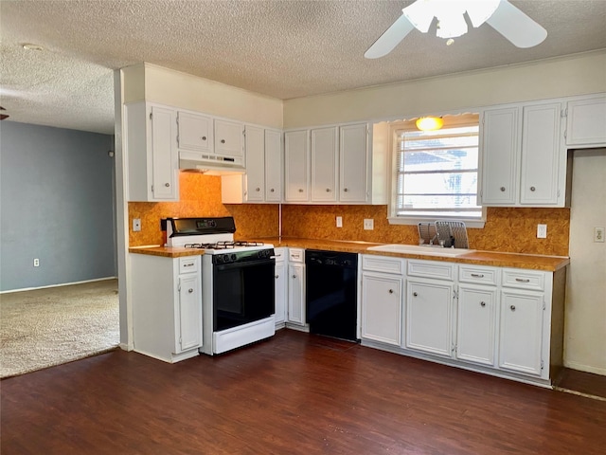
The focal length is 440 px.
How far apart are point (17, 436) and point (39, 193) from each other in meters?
4.85

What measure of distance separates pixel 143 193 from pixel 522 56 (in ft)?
10.5

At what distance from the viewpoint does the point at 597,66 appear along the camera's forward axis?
3240 millimetres

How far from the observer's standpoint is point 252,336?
409 cm

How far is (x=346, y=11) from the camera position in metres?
2.62

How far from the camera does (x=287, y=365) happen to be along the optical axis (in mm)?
3588

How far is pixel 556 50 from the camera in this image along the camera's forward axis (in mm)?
3246

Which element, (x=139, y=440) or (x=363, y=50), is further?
(x=363, y=50)

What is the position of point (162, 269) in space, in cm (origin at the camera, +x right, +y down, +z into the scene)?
(-116, 35, 365)

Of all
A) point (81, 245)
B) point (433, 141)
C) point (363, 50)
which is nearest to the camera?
point (363, 50)

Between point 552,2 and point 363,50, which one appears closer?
point 552,2

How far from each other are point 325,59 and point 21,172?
5051mm

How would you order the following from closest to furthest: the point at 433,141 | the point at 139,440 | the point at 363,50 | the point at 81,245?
the point at 139,440 → the point at 363,50 → the point at 433,141 → the point at 81,245

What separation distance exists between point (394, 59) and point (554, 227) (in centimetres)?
189

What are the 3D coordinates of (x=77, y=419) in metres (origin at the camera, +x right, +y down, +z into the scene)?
(-1.37, 1.16, 2.69)

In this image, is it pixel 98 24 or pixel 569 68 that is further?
pixel 569 68

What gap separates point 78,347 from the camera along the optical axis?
3959 mm

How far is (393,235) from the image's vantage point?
4.52 meters

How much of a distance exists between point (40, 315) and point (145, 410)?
3036 mm

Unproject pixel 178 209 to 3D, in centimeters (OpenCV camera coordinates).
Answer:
(-123, -18, 436)

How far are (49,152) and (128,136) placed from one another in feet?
11.7

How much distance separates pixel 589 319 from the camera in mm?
3516

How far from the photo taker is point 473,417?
2740 millimetres
